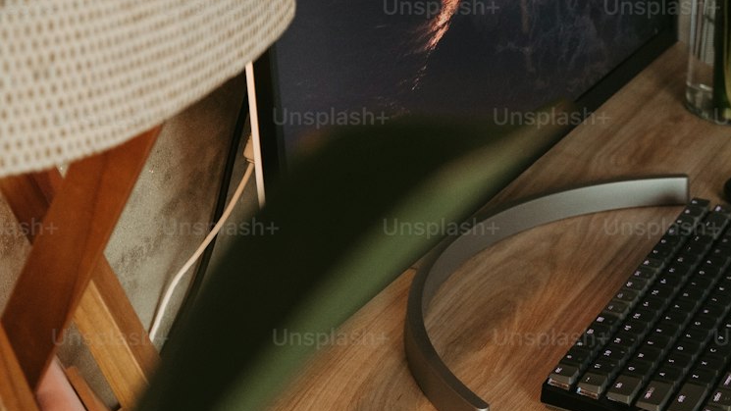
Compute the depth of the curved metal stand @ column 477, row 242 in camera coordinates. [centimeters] about 153.0 cm
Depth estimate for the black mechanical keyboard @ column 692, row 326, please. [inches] about 56.2 in
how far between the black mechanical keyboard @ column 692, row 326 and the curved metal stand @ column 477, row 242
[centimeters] about 18.5 cm
